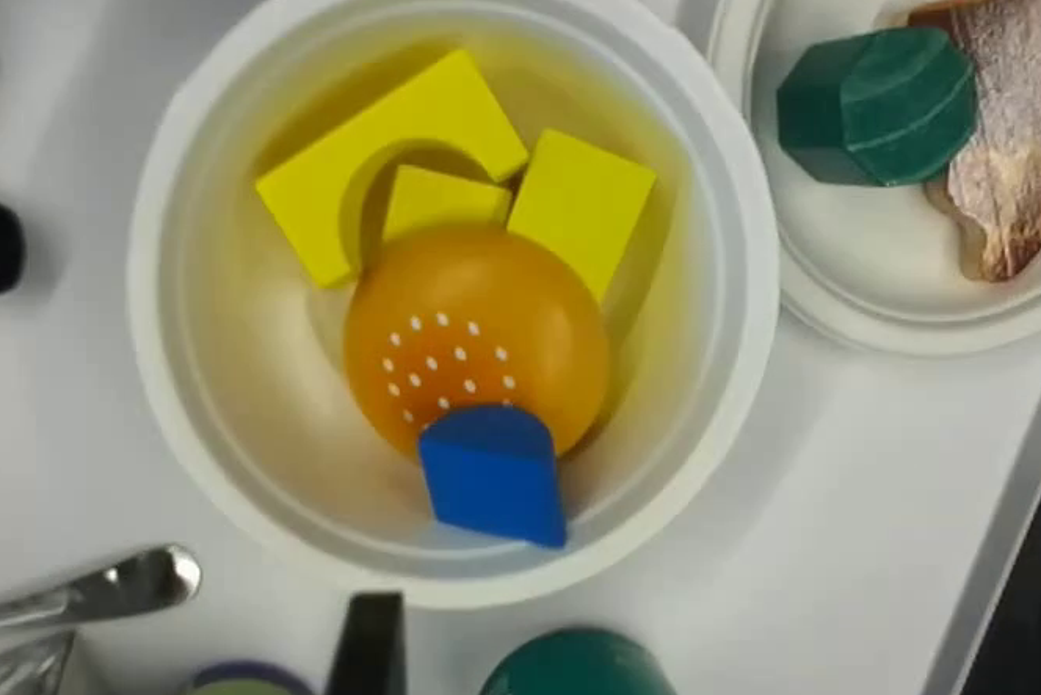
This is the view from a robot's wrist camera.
Someone behind the camera has a finger on the blue block at 496,477. Should I tell them to slide it right or left to reach the dark green block at 875,107?
=> Right
From the camera's view, the blue block at 496,477 is not on which side of the dark green block at 875,107: left or right?
=> Right
